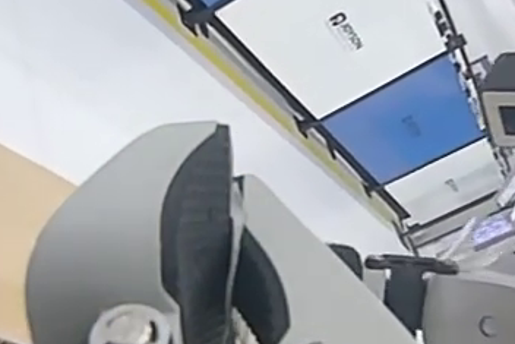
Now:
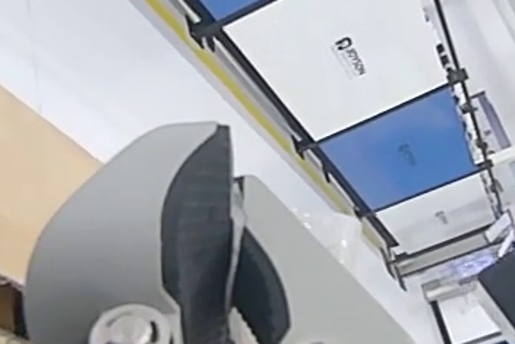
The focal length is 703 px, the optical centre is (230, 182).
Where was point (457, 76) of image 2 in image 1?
[455, 42]
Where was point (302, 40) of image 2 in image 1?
[295, 18]
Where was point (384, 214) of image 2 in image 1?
[393, 187]
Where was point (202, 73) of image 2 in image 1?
[197, 61]
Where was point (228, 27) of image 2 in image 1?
[221, 11]
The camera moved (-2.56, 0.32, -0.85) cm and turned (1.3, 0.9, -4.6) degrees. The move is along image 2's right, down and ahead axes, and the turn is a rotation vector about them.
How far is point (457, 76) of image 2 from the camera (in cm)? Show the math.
Same point in image 1: (455, 42)
Lens distortion: small
Without the rotation = (455, 42) rotated by (-1.3, -0.9, 4.6) degrees = (452, 77)
Shift in x = 452 - 457 = -5 px, too small to triangulate
Depth ≈ 434.3 cm
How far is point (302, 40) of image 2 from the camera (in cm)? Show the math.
Same point in image 1: (295, 18)
Lens distortion: small
Without the rotation = (295, 18) rotated by (-1.3, -0.9, 4.6) degrees = (296, 40)
Shift in x = 296 - 302 = -6 px, too small to triangulate
Depth ≈ 375.1 cm
